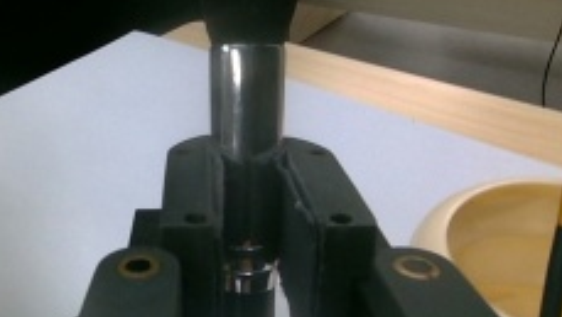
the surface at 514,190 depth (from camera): 0.24 m
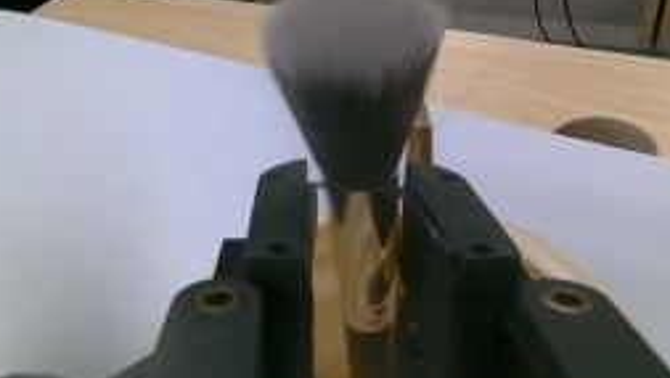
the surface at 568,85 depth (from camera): 0.33 m
